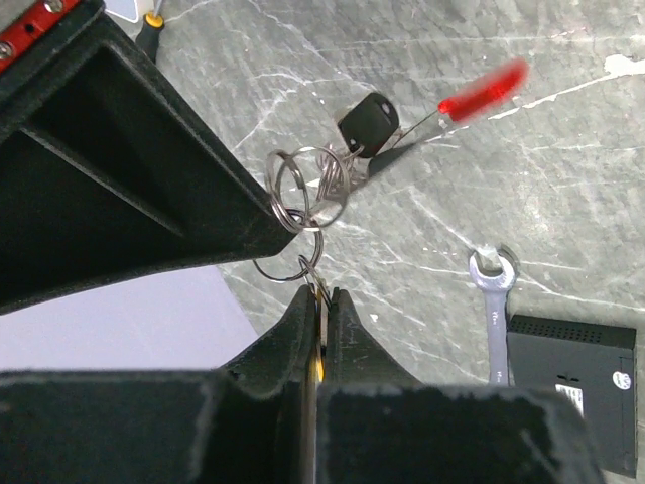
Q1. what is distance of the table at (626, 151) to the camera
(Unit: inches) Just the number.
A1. 11.1

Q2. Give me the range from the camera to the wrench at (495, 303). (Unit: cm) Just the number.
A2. 40.3

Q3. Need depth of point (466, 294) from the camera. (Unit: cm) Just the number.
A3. 42.7

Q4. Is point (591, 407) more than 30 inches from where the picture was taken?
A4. no

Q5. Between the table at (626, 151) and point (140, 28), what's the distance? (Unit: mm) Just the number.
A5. 510

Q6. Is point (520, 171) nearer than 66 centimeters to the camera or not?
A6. yes

